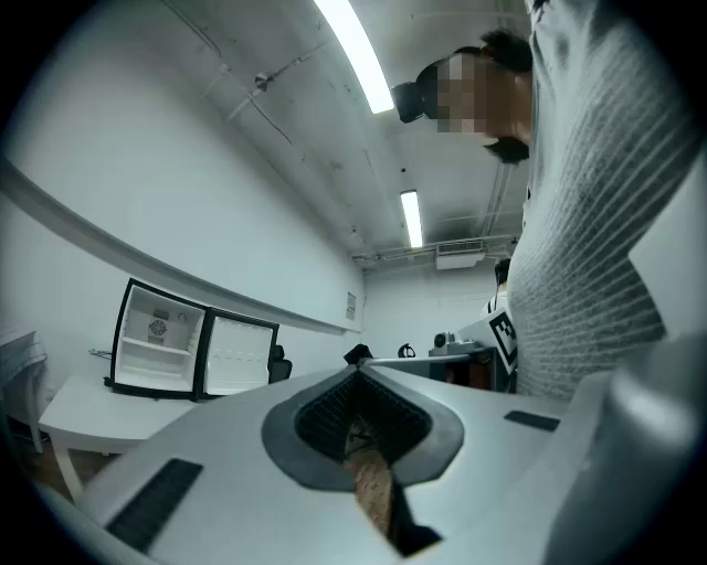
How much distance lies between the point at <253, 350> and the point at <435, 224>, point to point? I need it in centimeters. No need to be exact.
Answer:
That's roughly 319 cm.
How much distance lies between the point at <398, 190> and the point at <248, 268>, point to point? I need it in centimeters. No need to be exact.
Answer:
That's roughly 224 cm.
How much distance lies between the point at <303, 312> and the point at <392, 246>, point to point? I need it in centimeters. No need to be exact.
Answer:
That's roughly 225 cm.
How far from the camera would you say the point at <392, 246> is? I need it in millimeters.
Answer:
That's 3353 mm.
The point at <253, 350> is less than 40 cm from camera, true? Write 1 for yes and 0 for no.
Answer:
0
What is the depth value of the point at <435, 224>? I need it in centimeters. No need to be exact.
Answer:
The camera is 277 cm from the point at <435, 224>.
